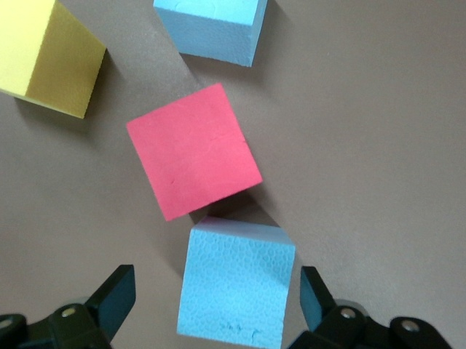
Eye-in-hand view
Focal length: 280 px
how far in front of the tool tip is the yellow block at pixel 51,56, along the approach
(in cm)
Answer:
Around 2.1 cm
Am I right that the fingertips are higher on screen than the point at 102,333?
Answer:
Yes
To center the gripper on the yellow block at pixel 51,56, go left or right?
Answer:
Left
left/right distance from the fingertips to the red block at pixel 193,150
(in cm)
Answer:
1.3 cm to the left
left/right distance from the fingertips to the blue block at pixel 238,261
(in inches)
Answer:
0.5 in to the right
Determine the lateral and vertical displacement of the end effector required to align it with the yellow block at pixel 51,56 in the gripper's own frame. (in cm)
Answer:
10.4 cm to the left, then 13.6 cm up
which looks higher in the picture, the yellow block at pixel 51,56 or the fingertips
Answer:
The yellow block at pixel 51,56
